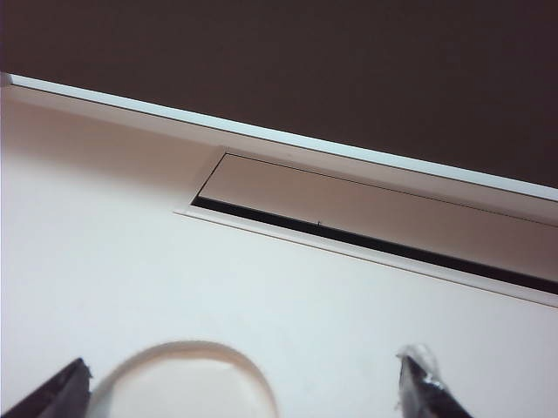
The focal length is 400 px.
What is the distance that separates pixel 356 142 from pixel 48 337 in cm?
33.0

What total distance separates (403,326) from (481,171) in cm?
21.1

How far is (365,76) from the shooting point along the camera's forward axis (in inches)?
15.11

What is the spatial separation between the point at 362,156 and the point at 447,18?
0.167m

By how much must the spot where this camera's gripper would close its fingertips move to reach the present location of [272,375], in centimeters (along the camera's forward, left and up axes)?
(16.9, -0.1, -7.5)

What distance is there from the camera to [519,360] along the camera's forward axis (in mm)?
288

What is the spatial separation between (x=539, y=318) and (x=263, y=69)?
332mm

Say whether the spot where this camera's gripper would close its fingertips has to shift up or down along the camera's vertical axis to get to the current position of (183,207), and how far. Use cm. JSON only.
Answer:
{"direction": "up", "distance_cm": 3.7}

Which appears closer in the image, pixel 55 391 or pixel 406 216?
pixel 55 391

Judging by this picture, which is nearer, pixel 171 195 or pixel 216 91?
pixel 171 195

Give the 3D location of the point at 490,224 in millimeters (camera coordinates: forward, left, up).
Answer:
(394, -204, -16)

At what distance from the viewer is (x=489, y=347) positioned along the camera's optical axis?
0.293 meters

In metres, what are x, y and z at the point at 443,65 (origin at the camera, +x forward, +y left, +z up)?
(0.361, -0.144, 0.129)

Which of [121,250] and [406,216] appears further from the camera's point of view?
[406,216]

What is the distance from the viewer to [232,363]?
0.270 metres

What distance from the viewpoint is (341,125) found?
424 mm

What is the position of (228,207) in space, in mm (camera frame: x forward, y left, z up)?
(380, 53, 0)

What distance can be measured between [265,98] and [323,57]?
7.8 cm

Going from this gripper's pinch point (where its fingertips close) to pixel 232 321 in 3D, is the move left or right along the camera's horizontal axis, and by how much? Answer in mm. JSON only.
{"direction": "left", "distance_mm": 29}

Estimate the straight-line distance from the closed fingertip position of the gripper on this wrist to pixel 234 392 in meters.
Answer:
0.181

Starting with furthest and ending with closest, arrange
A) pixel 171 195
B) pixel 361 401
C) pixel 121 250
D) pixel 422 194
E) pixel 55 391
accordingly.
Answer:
pixel 422 194, pixel 171 195, pixel 121 250, pixel 361 401, pixel 55 391

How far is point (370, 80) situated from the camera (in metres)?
0.386

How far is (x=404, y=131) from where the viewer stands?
1.347 feet

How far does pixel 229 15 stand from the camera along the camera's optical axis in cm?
37.9

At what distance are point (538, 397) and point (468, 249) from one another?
0.133 metres

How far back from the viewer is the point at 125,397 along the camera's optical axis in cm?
24.6

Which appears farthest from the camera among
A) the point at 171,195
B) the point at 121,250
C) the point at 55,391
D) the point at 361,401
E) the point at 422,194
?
the point at 422,194
